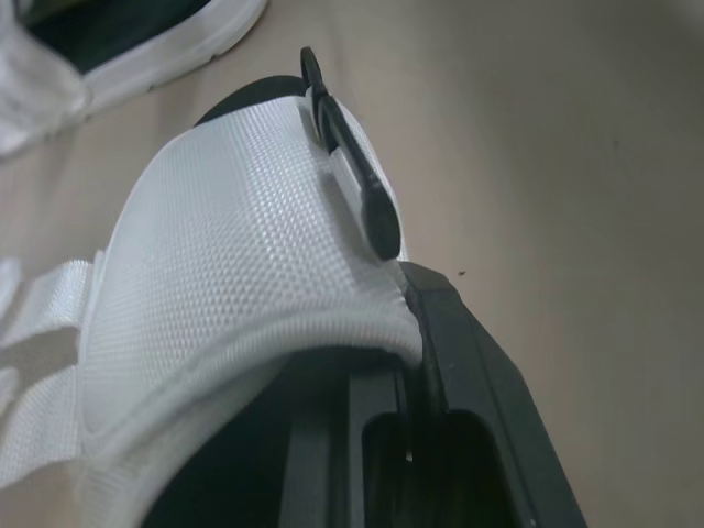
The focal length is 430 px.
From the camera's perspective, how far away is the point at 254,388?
0.06m

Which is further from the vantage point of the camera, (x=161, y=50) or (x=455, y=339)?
(x=161, y=50)

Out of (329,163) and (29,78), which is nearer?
(329,163)

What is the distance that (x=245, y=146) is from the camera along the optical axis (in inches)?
3.68

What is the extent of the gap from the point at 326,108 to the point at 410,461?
0.07 m

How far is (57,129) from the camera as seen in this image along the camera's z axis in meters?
0.27

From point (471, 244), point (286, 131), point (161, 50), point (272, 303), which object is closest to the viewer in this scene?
point (272, 303)

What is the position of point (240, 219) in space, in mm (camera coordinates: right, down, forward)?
(-20, -8, 76)

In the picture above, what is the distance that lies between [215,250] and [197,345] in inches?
0.71

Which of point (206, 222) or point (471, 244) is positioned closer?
point (206, 222)

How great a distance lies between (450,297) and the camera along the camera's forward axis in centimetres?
7.4

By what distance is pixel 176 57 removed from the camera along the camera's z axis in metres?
0.24

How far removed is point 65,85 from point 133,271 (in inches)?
8.88

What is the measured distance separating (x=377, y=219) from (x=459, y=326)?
2.1 cm

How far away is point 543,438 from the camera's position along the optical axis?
0.06m

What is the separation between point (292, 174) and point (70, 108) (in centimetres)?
25.3

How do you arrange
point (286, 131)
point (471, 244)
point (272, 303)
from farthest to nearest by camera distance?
1. point (471, 244)
2. point (286, 131)
3. point (272, 303)

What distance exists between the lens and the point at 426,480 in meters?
0.06

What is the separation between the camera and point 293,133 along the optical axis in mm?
94

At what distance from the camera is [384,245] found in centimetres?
6.6

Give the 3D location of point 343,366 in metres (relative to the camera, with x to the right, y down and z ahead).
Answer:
(-0.002, 0.015, 0.062)

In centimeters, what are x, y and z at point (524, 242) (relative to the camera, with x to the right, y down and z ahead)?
(5.3, -0.7, 13.7)
